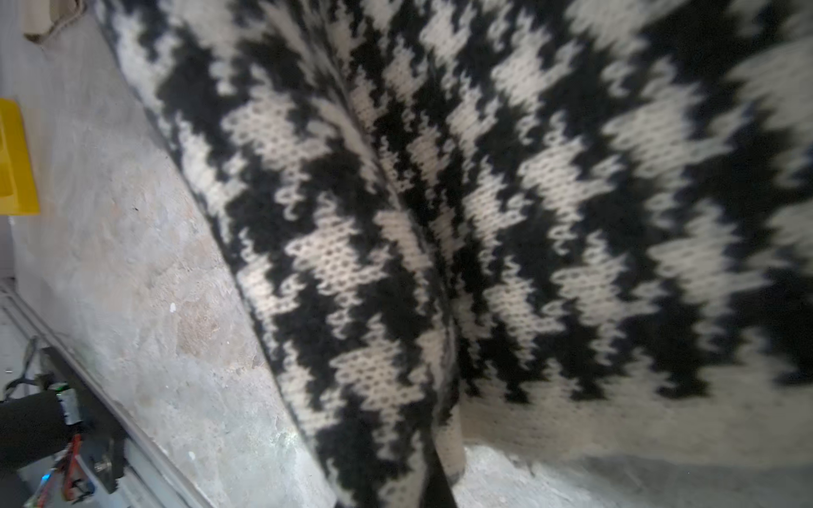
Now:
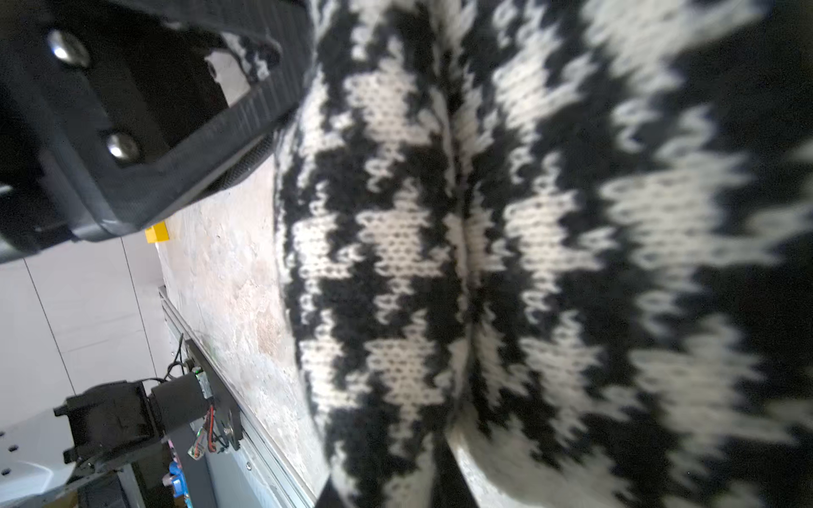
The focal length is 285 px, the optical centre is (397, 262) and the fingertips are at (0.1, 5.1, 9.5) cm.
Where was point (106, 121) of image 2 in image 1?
out of view
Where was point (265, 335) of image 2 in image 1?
[191, 332]
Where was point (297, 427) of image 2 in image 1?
[221, 444]
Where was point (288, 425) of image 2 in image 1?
[207, 444]
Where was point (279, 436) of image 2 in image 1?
[189, 461]
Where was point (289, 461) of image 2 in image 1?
[200, 492]
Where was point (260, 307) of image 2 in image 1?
[189, 296]
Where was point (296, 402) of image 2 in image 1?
[226, 411]
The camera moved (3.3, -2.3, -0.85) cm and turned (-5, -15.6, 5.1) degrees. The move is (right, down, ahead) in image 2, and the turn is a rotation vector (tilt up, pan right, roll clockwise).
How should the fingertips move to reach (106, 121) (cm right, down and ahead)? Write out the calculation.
Same point in image 1: out of view, so can't triangulate
Depth by eye ~ 8.0 cm
Right of the camera ~ -8.2 cm
Down from the camera ~ -3.7 cm
Offset = (right, down, depth) - fingertips = (-8.2, -3.7, 8.0) - (0.1, 5.1, 9.5) = (-8.3, -8.8, -1.5) cm
Would the fingertips close on that exact spot? no
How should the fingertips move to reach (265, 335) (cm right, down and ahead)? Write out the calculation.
Same point in image 1: (191, 332)
Lens distortion: small
Corrected for the turn = (191, 332) rotated by (5, 15.6, -5.1) degrees = (299, 311)
Parallax in x = 299 - 265 = 34 px
Pixels from centre = 299 - 397 = -98 px
Depth = (focal length * move right - pixels from centre * move ahead) / parallax = (285 * 3.3 - (-98) * (-0.85)) / 34 = (940.5 - 83.3) / 34 = 857.2 / 34 = 25.2 cm
Right of the camera ~ -11.7 cm
Down from the camera ~ 6.1 cm
Offset = (right, down, depth) - fingertips = (-11.7, 6.1, 25.2) - (0.1, 5.1, 9.5) = (-11.8, 1.0, 15.7) cm
Would the fingertips close on that exact spot? no
